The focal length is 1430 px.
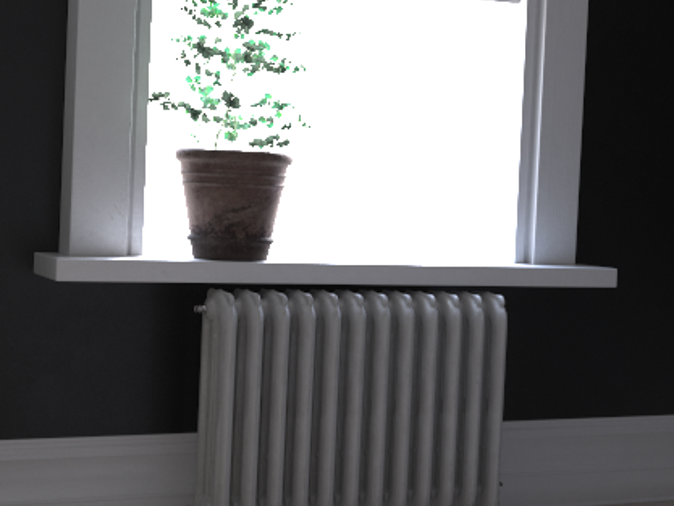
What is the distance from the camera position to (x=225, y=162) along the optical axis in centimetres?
440

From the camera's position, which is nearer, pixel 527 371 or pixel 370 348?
pixel 370 348

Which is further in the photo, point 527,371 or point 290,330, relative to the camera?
point 527,371

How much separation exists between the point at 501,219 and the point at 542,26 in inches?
29.2

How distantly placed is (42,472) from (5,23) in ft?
4.59

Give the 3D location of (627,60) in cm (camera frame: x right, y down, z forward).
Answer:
(110, -72, 536)

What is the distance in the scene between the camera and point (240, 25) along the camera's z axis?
4.35m

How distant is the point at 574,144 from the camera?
512 centimetres

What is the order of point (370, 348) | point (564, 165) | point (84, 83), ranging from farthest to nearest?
point (564, 165), point (370, 348), point (84, 83)

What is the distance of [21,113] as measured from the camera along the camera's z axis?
4.45 metres

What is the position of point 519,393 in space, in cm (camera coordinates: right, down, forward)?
(67, 52, 526)

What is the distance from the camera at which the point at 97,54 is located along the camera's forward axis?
439 centimetres

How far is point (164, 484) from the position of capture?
15.4 feet

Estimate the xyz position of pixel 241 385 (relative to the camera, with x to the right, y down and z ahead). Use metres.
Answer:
(-0.30, 0.41, 4.50)

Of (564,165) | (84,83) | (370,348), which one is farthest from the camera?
(564,165)

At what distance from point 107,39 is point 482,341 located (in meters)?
1.55

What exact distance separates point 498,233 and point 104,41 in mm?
1731

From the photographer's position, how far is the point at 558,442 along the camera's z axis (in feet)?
17.4

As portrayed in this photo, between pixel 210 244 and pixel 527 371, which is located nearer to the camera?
pixel 210 244

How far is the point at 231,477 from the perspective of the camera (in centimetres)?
459

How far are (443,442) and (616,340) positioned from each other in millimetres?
1040

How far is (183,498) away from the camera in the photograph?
4.71m

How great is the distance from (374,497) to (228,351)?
70 centimetres
